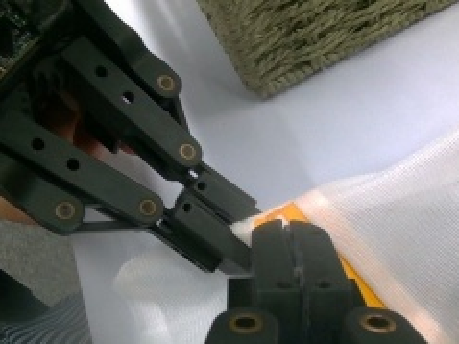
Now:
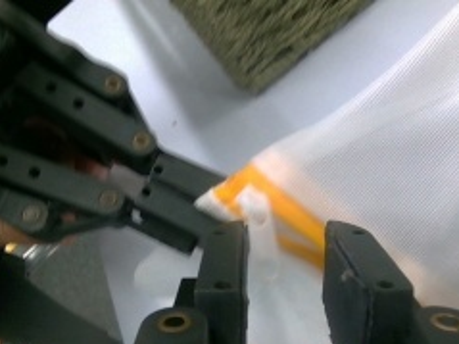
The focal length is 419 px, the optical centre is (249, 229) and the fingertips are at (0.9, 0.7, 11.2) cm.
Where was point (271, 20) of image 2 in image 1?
[300, 32]
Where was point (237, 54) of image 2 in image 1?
[257, 57]
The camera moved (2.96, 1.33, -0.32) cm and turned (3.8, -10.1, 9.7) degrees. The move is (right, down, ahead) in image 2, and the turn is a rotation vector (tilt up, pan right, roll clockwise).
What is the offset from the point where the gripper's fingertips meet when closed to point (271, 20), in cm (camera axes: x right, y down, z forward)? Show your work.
Same point in image 1: (300, 32)
Lens distortion: small
With the camera's turn undone = (300, 32) rotated by (-3.8, 10.1, -9.7) degrees = (342, 48)
Parallax in x = 342 − 271 = 71 px
Pixels from centre = 342 − 249 = 93 px
Depth = (focal length × move right − pixels from centre × move ahead) ÷ parallax = (419 × 2.96 − 93 × (-0.32)) ÷ 71 = (1240.24 − (-29.76)) ÷ 71 = 1270 ÷ 71 = 17.9 cm
Right of the camera = (x − centre x) × depth ÷ focal length = (271 − 249) × 17.9 ÷ 419 = 0.9 cm
Down from the camera = (y − centre y) × depth ÷ focal length = (20 − 229) × 17.9 ÷ 419 = -8.9 cm
Offset = (right, down, depth) − fingertips = (0.9, -8.9, 17.9) − (0.9, 0.7, 11.2) = (0.0, -9.6, 6.7) cm
Is that point where the fingertips would close? no
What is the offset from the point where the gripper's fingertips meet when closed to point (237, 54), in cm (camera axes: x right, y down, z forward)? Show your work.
Same point in image 1: (257, 57)
Lens distortion: small
With the camera's turn undone = (257, 57) rotated by (-3.8, 10.1, -9.7) degrees = (304, 82)
Parallax in x = 304 − 237 = 67 px
Pixels from centre = 304 − 249 = 55 px
Depth = (focal length × move right − pixels from centre × move ahead) ÷ parallax = (419 × 2.96 − 55 × (-0.32)) ÷ 67 = (1240.24 − (-17.6)) ÷ 67 = 1257.84 ÷ 67 = 18.8 cm
Right of the camera = (x − centre x) × depth ÷ focal length = (237 − 249) × 18.8 ÷ 419 = -0.5 cm
Down from the camera = (y − centre y) × depth ÷ focal length = (54 − 229) × 18.8 ÷ 419 = -7.9 cm
Offset = (right, down, depth) − fingertips = (-0.5, -7.9, 18.8) − (0.9, 0.7, 11.2) = (-1.4, -8.6, 7.6) cm
Is that point where the fingertips would close? no
